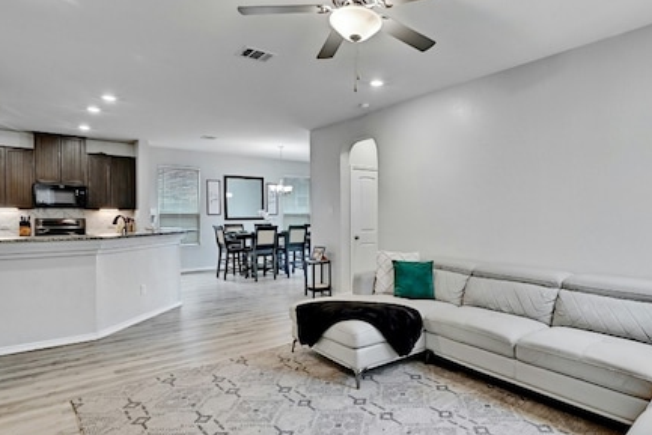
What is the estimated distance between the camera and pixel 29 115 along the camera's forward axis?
6.25 m

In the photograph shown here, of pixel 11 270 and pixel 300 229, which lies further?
pixel 300 229

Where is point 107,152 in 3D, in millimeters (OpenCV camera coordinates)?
(-3991, -1198, 8170)

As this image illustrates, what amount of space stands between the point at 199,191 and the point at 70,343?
18.1 ft

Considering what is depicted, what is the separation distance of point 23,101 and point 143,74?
7.37 feet

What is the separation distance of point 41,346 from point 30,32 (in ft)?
9.68

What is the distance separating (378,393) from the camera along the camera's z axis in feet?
10.0

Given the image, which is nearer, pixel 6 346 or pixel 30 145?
pixel 6 346

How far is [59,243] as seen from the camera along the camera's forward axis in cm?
448

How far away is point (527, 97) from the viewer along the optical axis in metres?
3.68

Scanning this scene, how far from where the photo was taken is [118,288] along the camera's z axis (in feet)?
16.6

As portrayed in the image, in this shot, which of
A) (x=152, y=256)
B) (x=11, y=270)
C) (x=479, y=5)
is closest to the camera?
(x=479, y=5)

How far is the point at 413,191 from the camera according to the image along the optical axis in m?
4.97

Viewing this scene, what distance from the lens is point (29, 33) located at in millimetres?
3447

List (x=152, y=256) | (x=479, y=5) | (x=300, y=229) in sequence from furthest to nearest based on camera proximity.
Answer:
(x=300, y=229), (x=152, y=256), (x=479, y=5)

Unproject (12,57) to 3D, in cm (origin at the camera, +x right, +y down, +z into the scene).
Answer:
(-276, -142, 402)

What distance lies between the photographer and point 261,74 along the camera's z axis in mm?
4237

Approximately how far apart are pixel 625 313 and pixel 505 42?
226cm

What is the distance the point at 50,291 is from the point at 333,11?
4.09m

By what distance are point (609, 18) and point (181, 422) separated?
160 inches

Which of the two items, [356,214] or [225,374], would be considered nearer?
[225,374]

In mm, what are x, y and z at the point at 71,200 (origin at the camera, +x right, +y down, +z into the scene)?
(-4408, -285, 7792)

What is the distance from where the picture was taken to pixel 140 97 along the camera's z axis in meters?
5.16
